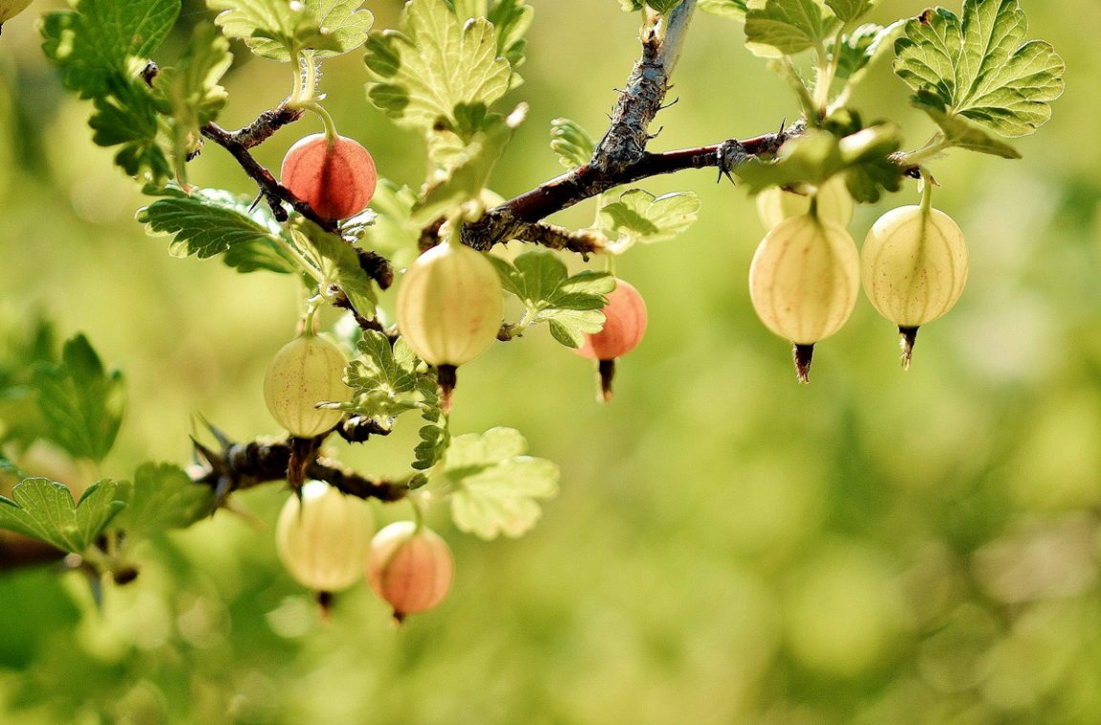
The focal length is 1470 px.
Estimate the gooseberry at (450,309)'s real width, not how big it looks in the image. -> 0.014 m
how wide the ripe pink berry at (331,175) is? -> 0.015 m
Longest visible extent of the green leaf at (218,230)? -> 0.026 m
